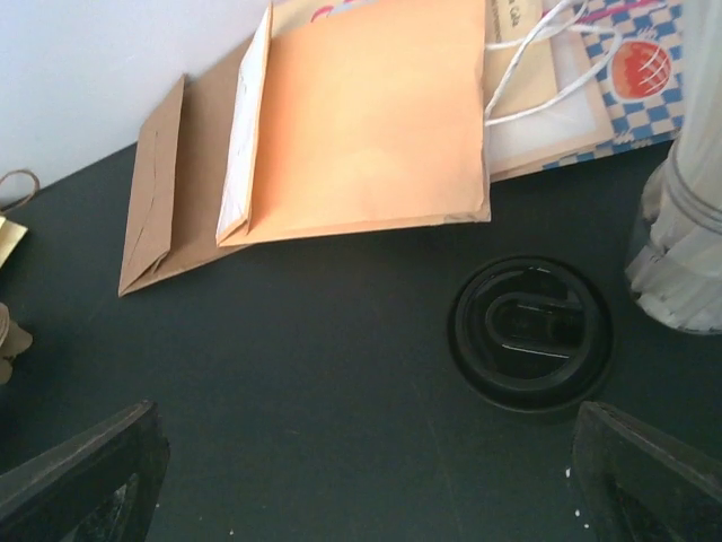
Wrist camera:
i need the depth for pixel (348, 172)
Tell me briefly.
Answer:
It's 0.350 meters away.
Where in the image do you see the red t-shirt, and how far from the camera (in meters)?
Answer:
I can't tell, because I don't see any red t-shirt.
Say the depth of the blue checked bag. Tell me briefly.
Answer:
Depth: 0.309 meters.
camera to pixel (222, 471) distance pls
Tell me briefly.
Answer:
0.347 meters or so.
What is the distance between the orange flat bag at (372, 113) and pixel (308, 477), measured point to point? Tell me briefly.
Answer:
approx 0.288 meters
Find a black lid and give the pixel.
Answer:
(530, 331)
